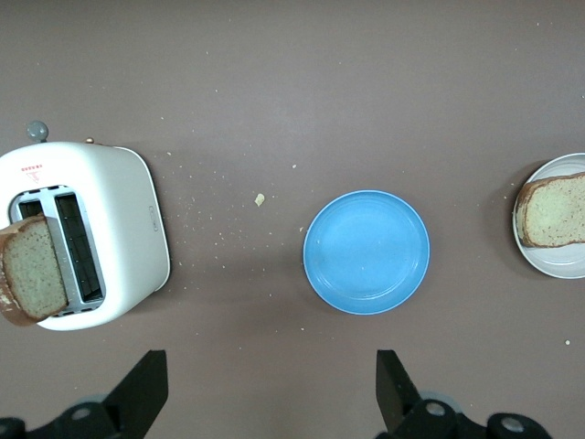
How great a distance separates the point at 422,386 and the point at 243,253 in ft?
1.258

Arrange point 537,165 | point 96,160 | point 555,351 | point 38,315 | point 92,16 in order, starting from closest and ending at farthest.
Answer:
point 38,315 → point 96,160 → point 92,16 → point 537,165 → point 555,351

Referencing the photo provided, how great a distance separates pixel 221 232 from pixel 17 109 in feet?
1.188

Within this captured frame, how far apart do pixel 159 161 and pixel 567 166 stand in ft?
2.108

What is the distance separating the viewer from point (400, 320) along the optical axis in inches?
23.28

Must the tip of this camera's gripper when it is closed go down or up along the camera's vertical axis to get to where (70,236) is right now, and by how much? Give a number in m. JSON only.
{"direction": "up", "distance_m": 0.047}

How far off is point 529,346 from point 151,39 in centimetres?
79.0

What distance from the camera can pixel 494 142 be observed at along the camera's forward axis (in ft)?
1.829

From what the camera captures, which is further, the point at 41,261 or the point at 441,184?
the point at 441,184

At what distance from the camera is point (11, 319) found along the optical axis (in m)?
0.348

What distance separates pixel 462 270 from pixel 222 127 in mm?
451

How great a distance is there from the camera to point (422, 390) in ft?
1.994

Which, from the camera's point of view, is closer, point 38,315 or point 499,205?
point 38,315

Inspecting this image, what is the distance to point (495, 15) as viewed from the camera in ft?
1.749

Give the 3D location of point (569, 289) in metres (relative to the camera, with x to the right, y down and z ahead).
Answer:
(0.460, 0.111, 0.590)

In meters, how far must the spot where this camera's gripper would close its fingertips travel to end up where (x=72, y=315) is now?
0.357

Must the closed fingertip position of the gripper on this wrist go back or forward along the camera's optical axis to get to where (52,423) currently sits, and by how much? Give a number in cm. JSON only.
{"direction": "back", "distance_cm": 6.1}

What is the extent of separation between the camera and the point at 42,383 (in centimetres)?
59.5

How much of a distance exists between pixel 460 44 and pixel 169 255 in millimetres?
561

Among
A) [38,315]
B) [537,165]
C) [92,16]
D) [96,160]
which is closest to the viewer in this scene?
[38,315]

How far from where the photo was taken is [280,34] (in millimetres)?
531

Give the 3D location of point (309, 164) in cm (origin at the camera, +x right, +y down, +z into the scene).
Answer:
(2.2, -9.3, 55.7)

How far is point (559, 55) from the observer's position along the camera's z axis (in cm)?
54.2

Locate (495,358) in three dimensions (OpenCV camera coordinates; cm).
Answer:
(34.4, 23.3, 60.3)

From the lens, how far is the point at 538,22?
1.757 ft

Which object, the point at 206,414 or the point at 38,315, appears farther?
the point at 206,414

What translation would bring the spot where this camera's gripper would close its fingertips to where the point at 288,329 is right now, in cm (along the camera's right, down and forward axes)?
(-0.1, 11.5, 42.6)
